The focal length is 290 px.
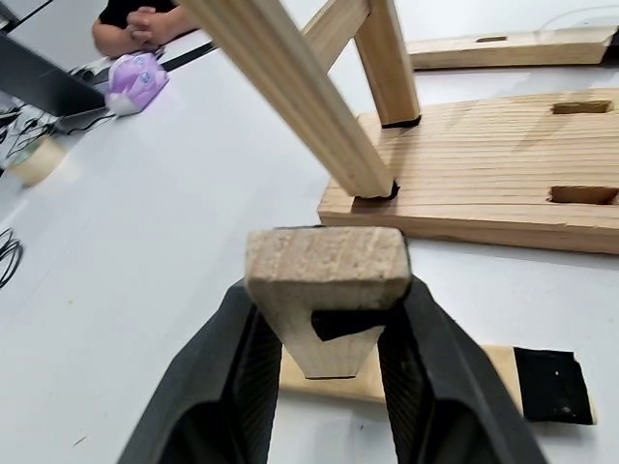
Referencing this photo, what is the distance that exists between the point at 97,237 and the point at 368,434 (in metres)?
0.437

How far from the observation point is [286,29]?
0.131 meters

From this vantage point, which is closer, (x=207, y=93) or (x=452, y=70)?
(x=452, y=70)

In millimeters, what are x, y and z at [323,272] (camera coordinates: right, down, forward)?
(1, 4, 56)

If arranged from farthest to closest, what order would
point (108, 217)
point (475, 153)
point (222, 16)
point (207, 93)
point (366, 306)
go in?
point (207, 93), point (108, 217), point (475, 153), point (222, 16), point (366, 306)

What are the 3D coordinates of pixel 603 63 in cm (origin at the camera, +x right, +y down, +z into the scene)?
(25.5, -17.0, 25.8)

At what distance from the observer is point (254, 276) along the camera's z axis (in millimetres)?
57

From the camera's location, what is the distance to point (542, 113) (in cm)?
22.6

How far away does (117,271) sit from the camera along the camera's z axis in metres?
0.352

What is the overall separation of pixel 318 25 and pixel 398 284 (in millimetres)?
189

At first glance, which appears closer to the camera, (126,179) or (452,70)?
(452,70)

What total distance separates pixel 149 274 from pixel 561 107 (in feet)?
1.353

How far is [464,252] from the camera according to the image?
211 millimetres

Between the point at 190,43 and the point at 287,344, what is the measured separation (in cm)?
94.7

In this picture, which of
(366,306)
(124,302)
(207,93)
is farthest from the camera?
(207,93)

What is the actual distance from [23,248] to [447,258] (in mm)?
641

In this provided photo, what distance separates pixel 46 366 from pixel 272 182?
0.308 meters

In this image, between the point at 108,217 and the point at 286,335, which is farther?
the point at 108,217

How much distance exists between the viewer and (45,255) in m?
0.441

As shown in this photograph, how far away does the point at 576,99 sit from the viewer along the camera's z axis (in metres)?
0.222

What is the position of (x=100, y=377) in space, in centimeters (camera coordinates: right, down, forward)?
(-20.4, 11.7, 27.2)

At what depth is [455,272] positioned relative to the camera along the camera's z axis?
0.206 m

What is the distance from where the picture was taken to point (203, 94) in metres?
0.560
